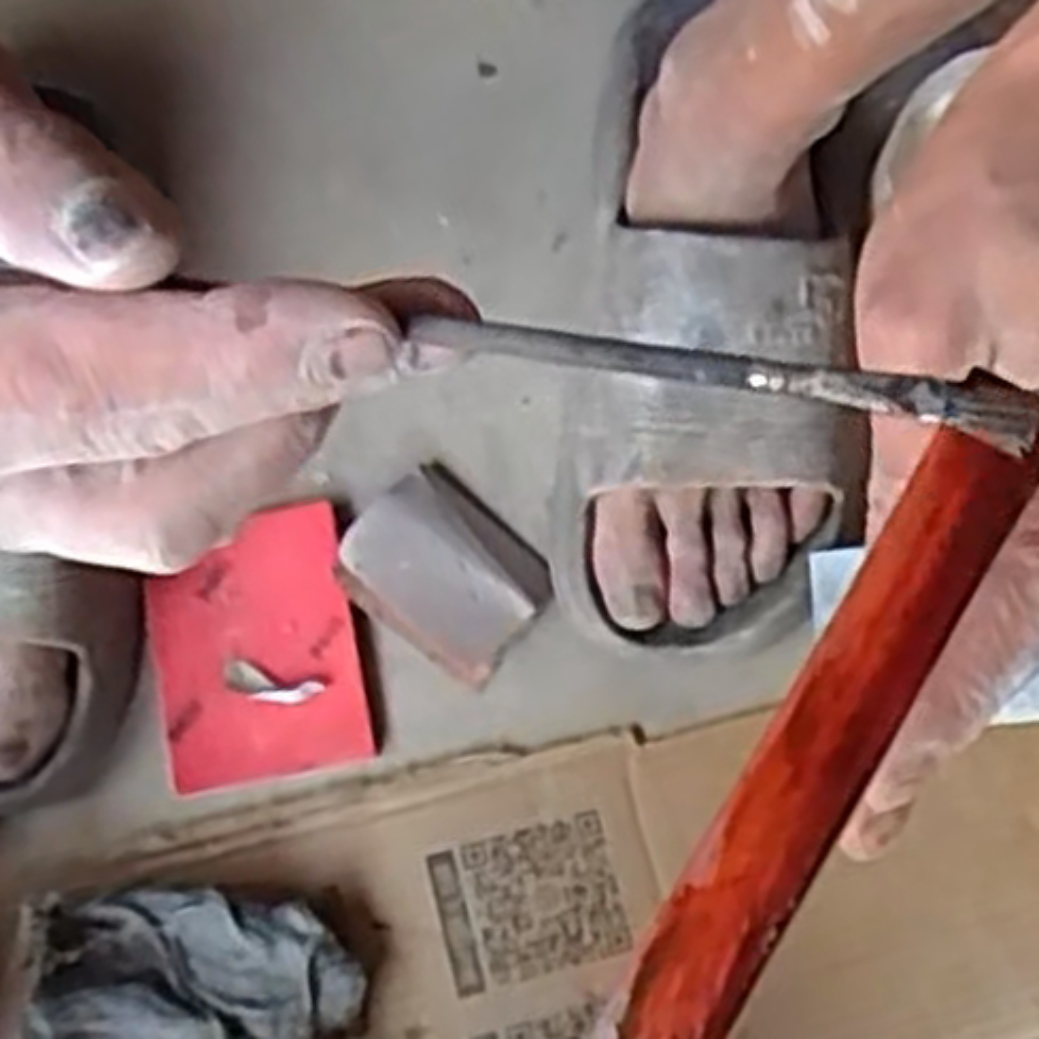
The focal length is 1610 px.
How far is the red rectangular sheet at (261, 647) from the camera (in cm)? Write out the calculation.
Opposite edges: (256, 515), (304, 774)
True size: about 9.9 cm
Size in pixels = sqrt((304 - 256)^2 + (774 - 515)^2) = 263 px
Depth = focal length * true size / size in pixels = 1610 * 9.9 / 263 = 60.6 cm
